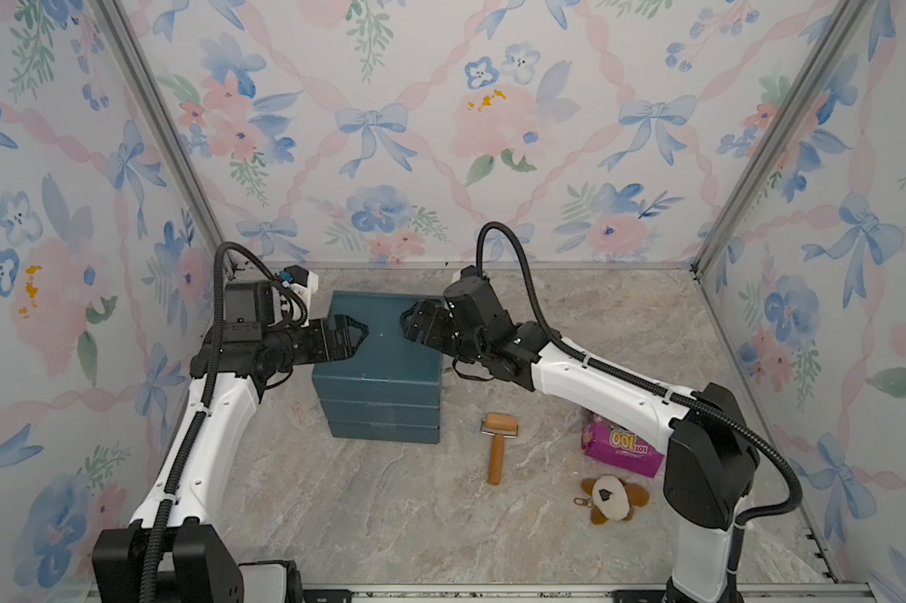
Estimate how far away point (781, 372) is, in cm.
99.2
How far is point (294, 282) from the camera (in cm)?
72.5
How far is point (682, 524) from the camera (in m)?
0.577
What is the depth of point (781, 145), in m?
0.981
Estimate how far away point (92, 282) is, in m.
0.774
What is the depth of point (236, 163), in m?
1.048
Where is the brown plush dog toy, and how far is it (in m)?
(612, 500), 0.842 m
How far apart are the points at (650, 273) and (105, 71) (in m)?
1.195
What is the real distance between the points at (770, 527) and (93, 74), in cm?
135.1
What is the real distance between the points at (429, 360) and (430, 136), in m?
0.507
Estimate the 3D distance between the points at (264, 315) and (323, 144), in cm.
51.9
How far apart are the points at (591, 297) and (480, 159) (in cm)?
41.9
